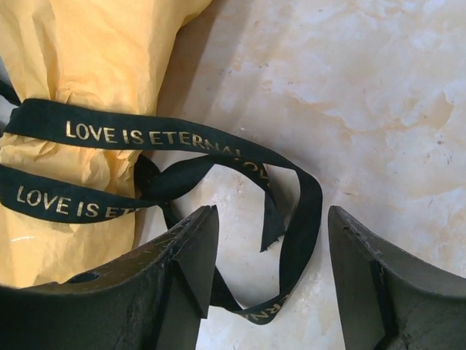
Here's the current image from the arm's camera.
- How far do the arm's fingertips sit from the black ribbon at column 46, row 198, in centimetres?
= 14.4
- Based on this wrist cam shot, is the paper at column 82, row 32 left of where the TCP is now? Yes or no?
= Yes
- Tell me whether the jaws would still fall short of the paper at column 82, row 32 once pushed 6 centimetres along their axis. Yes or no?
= Yes
